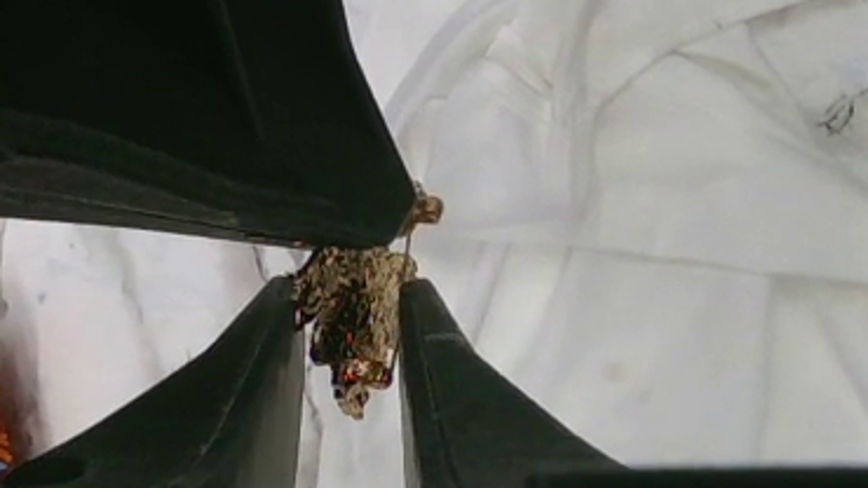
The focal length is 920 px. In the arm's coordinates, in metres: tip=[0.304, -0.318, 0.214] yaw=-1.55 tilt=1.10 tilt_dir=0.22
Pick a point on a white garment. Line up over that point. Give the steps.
White garment: at (658, 254)
Going straight down, the gripper lands at: (351, 300)
Error right in the picture ≈ 0.031 m
Error up in the picture ≈ 0.025 m
Picture right, in the arm's axes = (cos(yaw), sin(yaw)) = (cos(-1.55), sin(-1.55)) = (0.021, -1.000)
Picture up, in the arm's axes = (-sin(yaw), cos(yaw)) = (1.000, 0.021)
Move = error right × picture right + error up × picture up = 0.031 × (0.021, -1.000) + 0.025 × (1.000, 0.021) = (0.026, -0.030) m
New position = tip + move = (0.304, -0.318) + (0.026, -0.030) = (0.330, -0.348) m
Length of the move = √(0.026² + (-0.030)²) = 0.040 m
Already lined up (within 0.02 m)? 0.040 ≥ 0.02, so no
